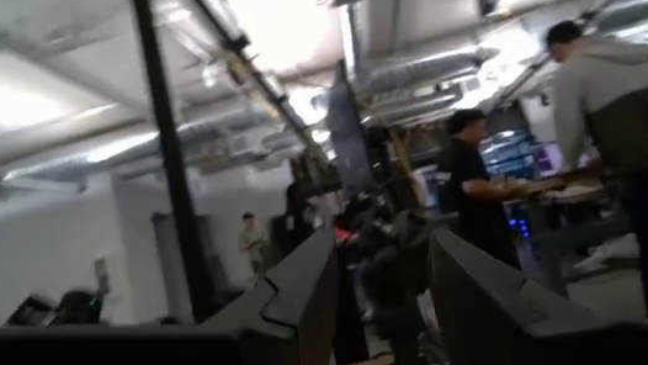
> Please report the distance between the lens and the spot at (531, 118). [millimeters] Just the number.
4787
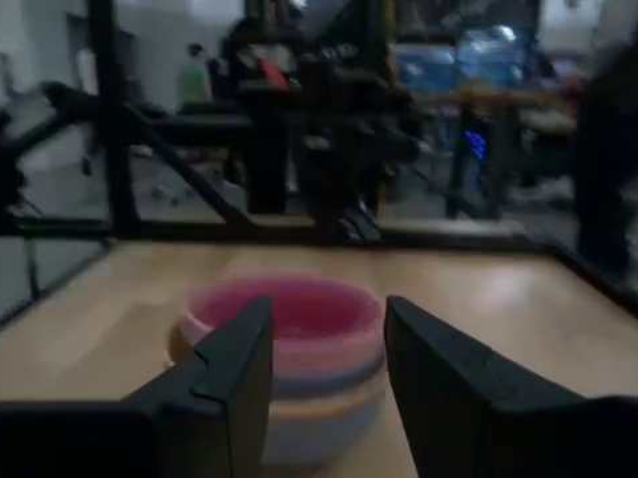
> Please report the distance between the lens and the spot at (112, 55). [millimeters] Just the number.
651
